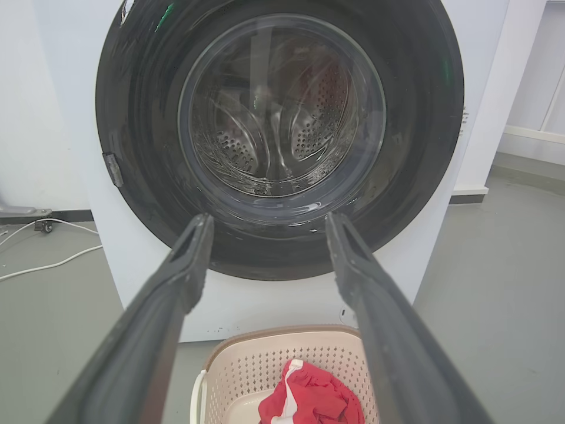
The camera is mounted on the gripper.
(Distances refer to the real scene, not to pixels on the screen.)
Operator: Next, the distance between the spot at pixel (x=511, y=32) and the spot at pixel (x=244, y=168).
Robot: Straight line: 1.079m.
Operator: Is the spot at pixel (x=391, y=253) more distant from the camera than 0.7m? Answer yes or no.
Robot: no
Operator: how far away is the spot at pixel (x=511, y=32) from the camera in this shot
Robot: Looks like 0.933m.
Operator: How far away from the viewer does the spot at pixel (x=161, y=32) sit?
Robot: The camera is 0.323m from the spot at pixel (x=161, y=32).
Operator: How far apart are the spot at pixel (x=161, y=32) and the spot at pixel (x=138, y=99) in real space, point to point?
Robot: My estimate is 0.086m.
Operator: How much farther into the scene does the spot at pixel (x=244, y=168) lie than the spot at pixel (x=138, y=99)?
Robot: It's 0.139m deeper.
